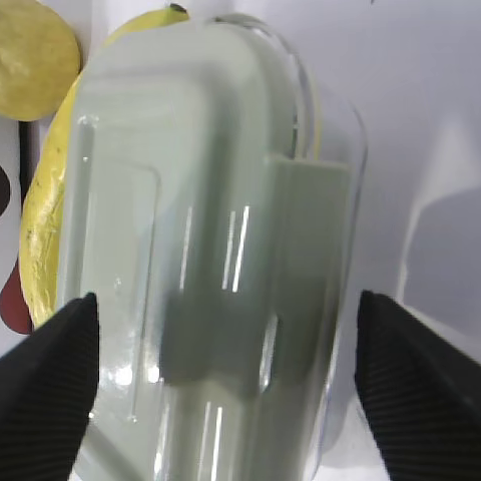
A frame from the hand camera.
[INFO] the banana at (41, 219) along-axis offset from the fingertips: 12.9 centimeters.
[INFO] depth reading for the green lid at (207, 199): 10.2 centimeters.
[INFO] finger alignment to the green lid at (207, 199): 0.3 centimeters to the left, 3.5 centimeters up.
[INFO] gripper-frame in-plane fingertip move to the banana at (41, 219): 9.0 centimeters to the left, 2.9 centimeters down.
